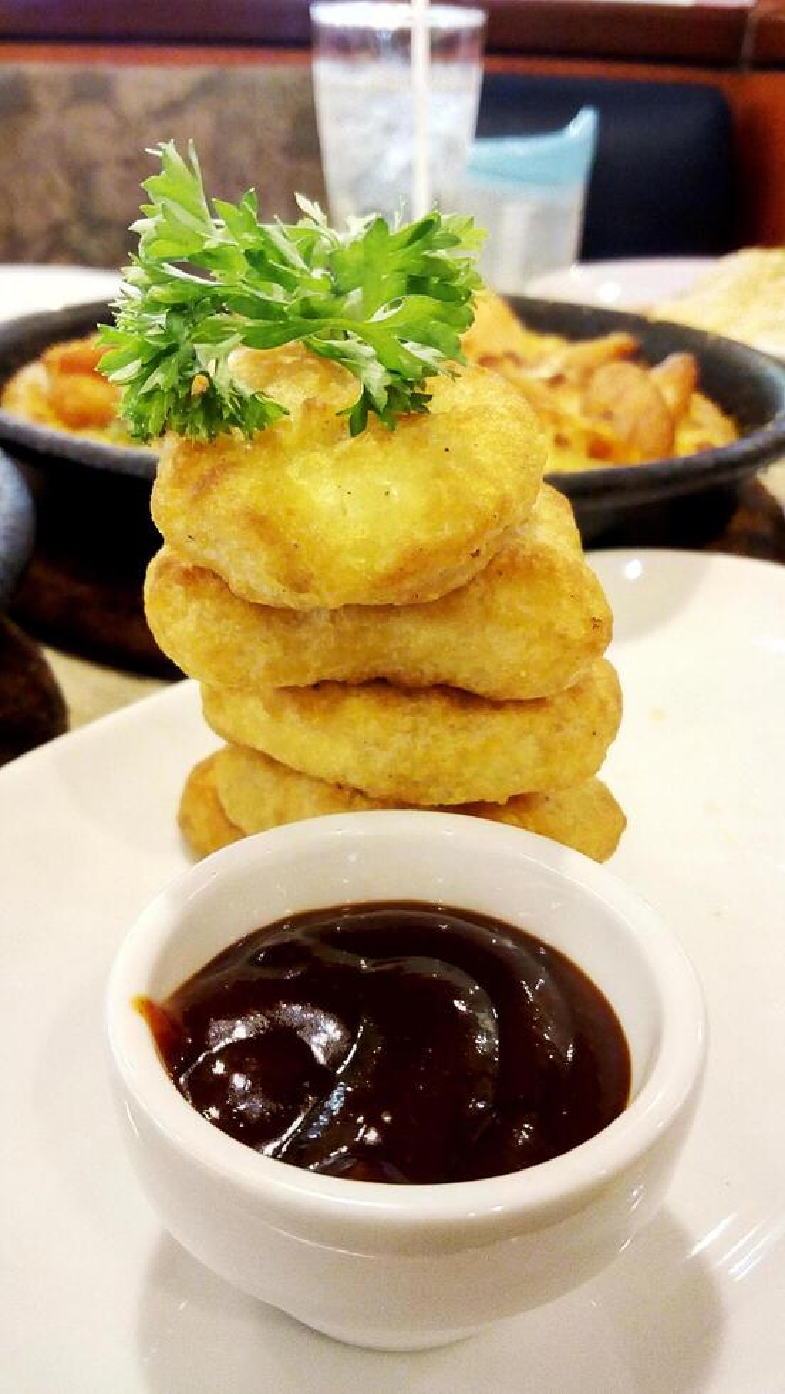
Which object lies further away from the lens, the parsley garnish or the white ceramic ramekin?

parsley garnish

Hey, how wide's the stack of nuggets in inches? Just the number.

2.8

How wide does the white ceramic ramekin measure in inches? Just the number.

2.6

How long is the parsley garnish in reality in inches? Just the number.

1.9

